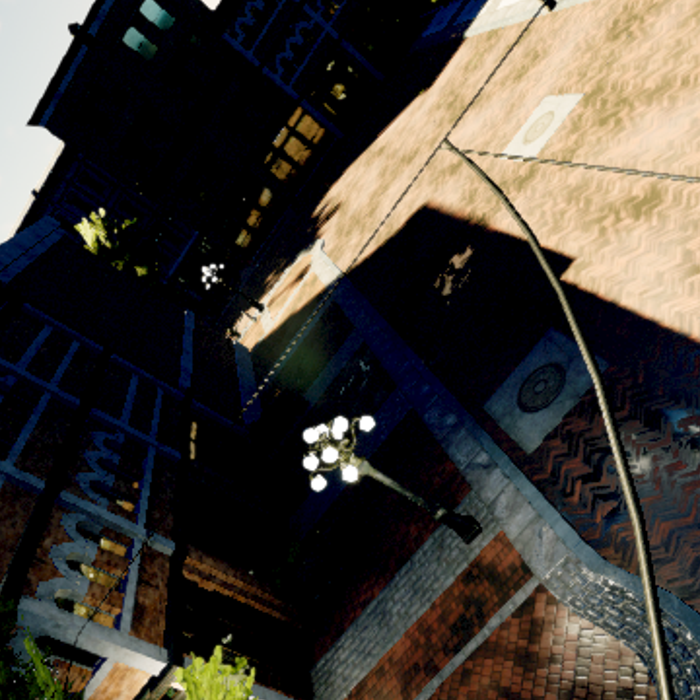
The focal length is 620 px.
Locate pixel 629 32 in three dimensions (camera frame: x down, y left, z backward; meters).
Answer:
(-7.96, -7.05, -17.16)

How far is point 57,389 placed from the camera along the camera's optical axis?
14.9m

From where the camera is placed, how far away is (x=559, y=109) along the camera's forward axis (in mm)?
17878

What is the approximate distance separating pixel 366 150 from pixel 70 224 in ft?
73.3

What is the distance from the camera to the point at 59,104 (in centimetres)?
3725

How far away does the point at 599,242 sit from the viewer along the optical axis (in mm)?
12985

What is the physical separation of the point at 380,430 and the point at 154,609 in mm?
6945

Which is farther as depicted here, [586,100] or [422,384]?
[586,100]

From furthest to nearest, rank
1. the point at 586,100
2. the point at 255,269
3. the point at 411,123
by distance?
the point at 255,269
the point at 411,123
the point at 586,100

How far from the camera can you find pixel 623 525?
342 inches

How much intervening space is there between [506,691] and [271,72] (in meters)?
37.3

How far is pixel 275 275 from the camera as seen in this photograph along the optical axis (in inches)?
1387

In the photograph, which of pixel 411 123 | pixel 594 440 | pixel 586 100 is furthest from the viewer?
pixel 411 123

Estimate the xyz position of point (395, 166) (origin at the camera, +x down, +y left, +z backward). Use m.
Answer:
(-7.65, -1.87, -27.63)

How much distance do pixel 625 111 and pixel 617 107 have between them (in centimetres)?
45

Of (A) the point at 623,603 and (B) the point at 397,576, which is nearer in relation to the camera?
(A) the point at 623,603

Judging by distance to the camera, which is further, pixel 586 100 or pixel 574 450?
pixel 586 100

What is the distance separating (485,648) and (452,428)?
4.87m

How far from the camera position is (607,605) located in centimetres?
805

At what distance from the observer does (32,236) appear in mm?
23142

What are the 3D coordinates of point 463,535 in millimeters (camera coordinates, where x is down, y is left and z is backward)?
(3267, -1959, -10618)

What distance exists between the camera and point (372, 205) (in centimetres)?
2730

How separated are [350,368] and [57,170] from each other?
105 feet
